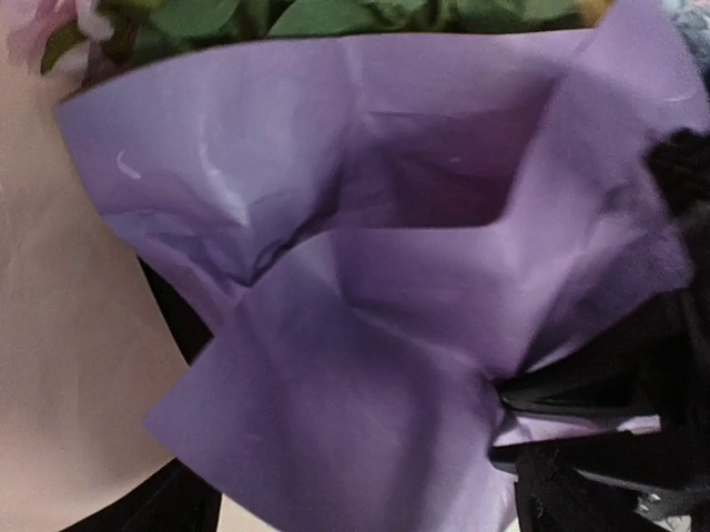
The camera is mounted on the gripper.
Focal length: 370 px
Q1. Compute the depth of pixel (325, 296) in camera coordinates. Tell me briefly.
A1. Depth: 100 mm.

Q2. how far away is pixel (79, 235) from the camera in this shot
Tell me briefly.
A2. Roughly 94 mm from the viewpoint.

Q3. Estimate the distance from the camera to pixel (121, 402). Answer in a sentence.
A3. It's roughly 98 mm from the lens.

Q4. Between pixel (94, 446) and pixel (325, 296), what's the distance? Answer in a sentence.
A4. I'd say 95 mm.

